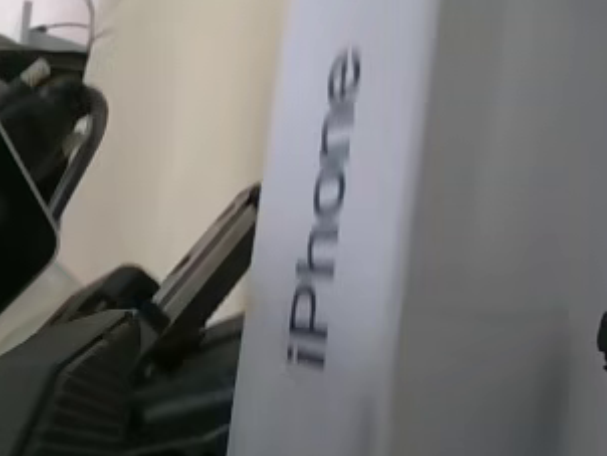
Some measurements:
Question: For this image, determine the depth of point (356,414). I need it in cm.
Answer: 8.8

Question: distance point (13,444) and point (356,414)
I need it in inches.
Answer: 1.5

